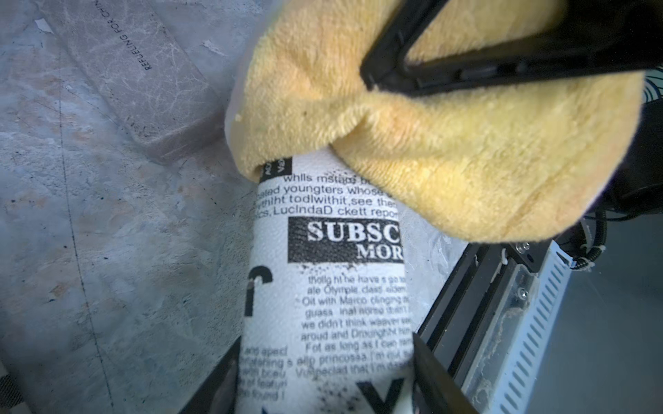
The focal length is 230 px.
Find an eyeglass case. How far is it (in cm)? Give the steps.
Pixel: (334, 286)
Edges: (248, 281), (406, 287)
Span in pixels = sqrt((406 - 248)^2 + (287 - 281)^2) = 158 px
True span ≈ 5.7 cm
Distance = focal length * true span / span in pixels = 230 * 5.7 / 158 = 8.3 cm
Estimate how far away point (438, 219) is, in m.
0.100
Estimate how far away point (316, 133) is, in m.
0.084
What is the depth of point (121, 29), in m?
0.175
